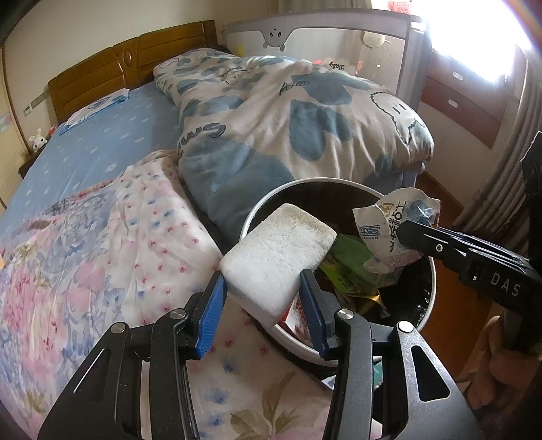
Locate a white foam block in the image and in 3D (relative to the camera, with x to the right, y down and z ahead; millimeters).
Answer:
(280, 246), at (12, 15, 129)

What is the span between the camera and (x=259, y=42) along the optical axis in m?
1.04

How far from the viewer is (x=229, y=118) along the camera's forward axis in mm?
335

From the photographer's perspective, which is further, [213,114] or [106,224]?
[213,114]

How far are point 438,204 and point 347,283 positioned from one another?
0.475 ft

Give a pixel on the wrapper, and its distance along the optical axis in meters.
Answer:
[393,216], 0.134 meters

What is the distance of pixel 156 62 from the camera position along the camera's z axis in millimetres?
1333

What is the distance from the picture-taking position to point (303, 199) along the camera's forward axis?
0.24 m

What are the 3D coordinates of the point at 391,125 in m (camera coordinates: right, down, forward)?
(0.247, -0.184, 0.311)

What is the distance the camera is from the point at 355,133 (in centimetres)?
29.0

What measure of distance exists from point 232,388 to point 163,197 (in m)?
0.24

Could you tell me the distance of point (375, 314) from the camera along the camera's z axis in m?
0.18

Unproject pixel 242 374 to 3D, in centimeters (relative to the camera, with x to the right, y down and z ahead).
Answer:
(-1.4, 11.4, 12.6)

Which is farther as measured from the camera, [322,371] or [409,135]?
[409,135]

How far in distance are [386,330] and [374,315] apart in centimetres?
14.3

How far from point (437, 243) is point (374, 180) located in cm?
25.5

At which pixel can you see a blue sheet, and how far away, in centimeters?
(112, 142), 61.8 centimeters

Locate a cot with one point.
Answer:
(322, 37)

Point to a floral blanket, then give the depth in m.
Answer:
(101, 244), 0.211 m

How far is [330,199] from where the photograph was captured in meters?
0.25

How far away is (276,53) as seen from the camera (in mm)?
975

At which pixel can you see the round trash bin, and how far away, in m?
(257, 210), 0.198 m

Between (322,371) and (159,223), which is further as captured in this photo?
(159,223)
